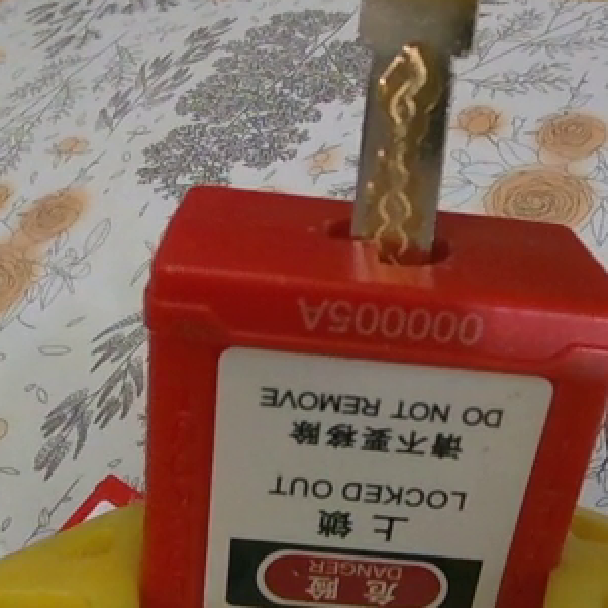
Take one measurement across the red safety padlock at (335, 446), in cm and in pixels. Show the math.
Physical size ≈ 3.6 cm
Edges: (150, 426), (582, 474)
Size in pixels = √((582 − 150)² + (474 − 426)²) = 435 px
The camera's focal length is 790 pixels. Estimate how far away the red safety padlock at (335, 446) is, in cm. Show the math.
Depth = focal length × physical size / size in pixels = 790 × 3.6 / 435 = 6.5 cm
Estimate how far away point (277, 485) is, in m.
0.07
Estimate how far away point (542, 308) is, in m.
0.06
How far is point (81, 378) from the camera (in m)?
0.27
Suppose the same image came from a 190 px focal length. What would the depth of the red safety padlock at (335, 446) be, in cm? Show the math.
Depth = focal length × physical size / size in pixels = 190 × 3.6 / 435 = 1.6 cm
